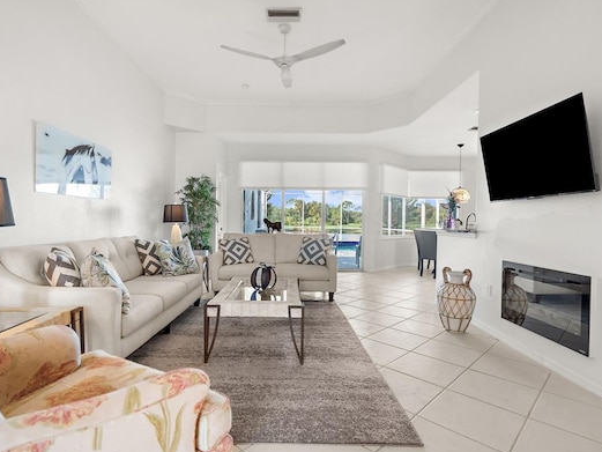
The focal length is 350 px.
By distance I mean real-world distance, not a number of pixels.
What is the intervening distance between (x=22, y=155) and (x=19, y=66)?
2.24 feet

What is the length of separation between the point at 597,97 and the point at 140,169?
16.1ft

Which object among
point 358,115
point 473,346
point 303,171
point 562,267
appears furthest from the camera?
point 303,171

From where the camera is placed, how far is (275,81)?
523cm

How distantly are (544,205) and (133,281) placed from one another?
3.75m

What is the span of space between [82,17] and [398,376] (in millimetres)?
4384

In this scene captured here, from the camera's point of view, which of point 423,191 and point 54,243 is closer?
point 54,243

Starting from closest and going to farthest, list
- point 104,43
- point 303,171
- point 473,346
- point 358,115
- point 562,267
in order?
point 562,267
point 473,346
point 104,43
point 358,115
point 303,171

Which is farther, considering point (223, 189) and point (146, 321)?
point (223, 189)

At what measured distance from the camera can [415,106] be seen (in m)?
5.51

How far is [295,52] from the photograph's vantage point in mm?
4349

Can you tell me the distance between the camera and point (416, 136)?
21.9ft

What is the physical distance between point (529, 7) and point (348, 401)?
3386 mm

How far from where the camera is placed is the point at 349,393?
2239mm

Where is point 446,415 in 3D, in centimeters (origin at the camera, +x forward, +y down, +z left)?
(203, 108, -82)

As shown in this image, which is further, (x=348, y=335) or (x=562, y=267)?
(x=348, y=335)

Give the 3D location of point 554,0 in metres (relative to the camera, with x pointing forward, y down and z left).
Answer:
(2.72, -1.71, -1.91)

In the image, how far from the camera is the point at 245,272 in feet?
14.9

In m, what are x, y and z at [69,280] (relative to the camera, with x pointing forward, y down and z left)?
(2.41, 0.38, 1.64)

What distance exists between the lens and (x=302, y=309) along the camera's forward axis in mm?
2660

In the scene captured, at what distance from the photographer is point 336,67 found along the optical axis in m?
4.76

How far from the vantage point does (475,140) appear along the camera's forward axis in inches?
274

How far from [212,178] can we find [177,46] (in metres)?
2.45
